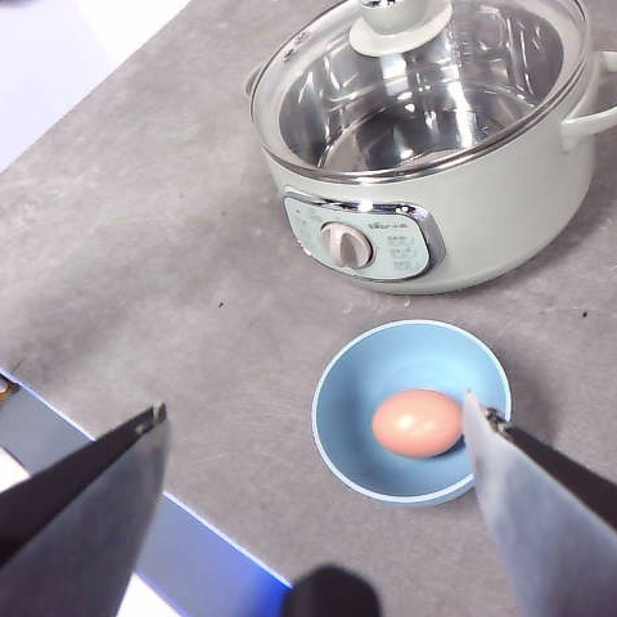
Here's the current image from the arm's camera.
Estimate the distance from the fingertips to the blue plate at pixel (350, 387).
[a] 26.3 cm
[b] 14.4 cm
[c] 7.9 cm
[d] 47.8 cm
Answer: [a] 26.3 cm
